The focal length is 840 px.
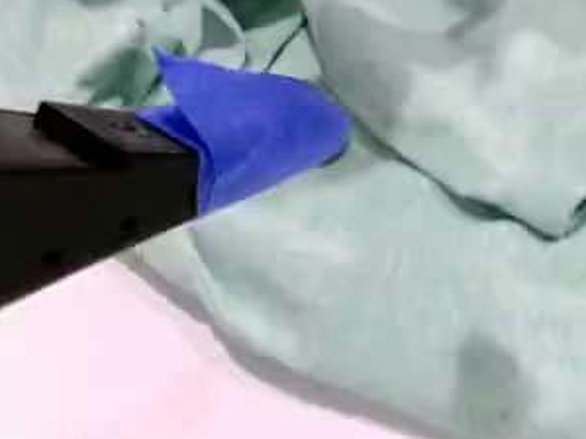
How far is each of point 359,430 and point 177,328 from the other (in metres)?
0.052

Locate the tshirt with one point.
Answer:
(567, 208)

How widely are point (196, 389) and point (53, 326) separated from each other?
0.044m

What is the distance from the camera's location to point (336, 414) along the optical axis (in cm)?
17.4

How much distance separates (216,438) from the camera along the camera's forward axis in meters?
0.181

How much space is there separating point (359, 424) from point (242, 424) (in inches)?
0.99

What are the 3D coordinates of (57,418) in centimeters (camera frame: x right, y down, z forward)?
(-4.9, 4.6, 19.8)

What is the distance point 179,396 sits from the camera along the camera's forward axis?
19.0 centimetres

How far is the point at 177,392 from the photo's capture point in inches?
7.50

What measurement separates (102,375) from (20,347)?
0.081 feet

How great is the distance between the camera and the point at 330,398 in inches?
6.95

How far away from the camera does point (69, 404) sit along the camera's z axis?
0.651ft

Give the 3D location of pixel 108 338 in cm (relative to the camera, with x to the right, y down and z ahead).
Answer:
(-4.1, 2.9, 20.5)

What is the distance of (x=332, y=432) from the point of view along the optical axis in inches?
6.79

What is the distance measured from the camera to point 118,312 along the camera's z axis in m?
0.208
